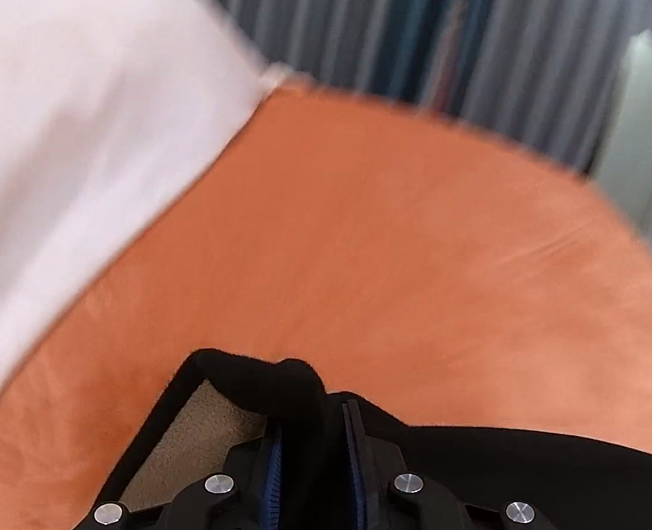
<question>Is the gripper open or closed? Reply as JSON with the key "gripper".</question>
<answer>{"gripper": "open"}</answer>
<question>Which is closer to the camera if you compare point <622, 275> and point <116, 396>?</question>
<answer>point <116, 396></answer>
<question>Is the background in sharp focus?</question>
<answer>No, the background looks blurry.</answer>
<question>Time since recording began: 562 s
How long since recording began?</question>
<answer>562 s</answer>
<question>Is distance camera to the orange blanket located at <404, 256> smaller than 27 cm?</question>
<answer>no</answer>
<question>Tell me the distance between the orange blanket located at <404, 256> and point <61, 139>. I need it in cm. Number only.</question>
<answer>37.3</answer>
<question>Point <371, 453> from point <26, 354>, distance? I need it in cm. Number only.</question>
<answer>27.8</answer>
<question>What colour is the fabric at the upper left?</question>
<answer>White, slightly pinkish</answer>
